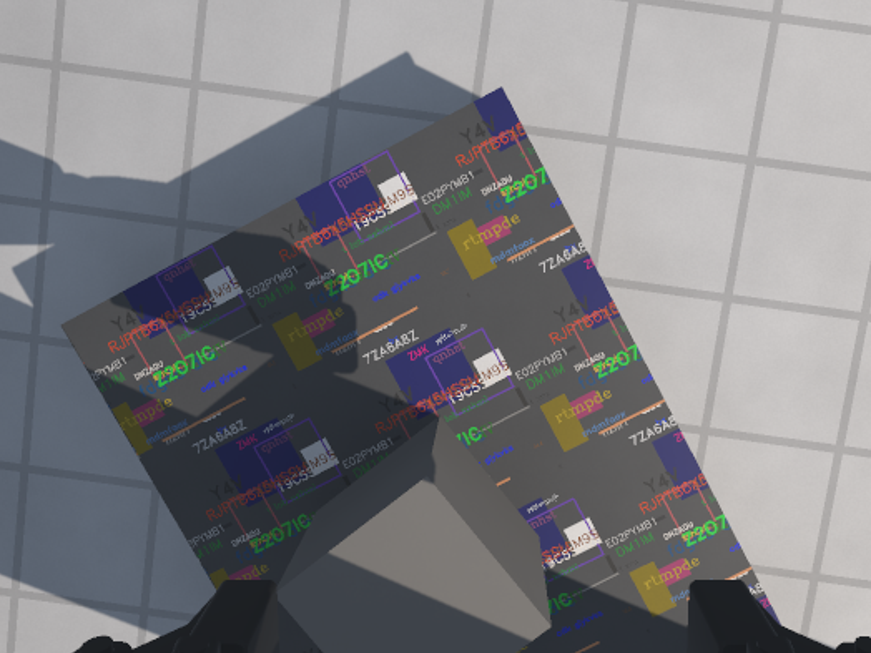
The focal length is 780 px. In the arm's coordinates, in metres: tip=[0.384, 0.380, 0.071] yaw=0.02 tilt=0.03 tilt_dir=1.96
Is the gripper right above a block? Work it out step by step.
Block: at (419, 562)
Going straight down, the gripper lands at: (485, 457)
Offset right in the image ≈ -0.015 m
Offset up in the image ≈ -0.009 m
Image right, in the arm's axes = (cos(yaw), sin(yaw)) = (cos(0.02), sin(0.02)) = (1.000, 0.020)
Image up, in the arm's axes = (-sin(yaw), cos(yaw)) = (-0.020, 1.000)
Move = offset right × image right + offset up × image up = -0.015 × (1.000, 0.020) + (-0.009) × (-0.020, 1.000) = (-0.015, -0.009) m
Goal = tip + move = (0.384, 0.380) + (-0.015, -0.009) = (0.369, 0.371) m
Distance to move = √((-0.015)² + (-0.009)²) = 0.017 m
Lined up (within 0.02 m)? 0.017 < 0.02, so yes
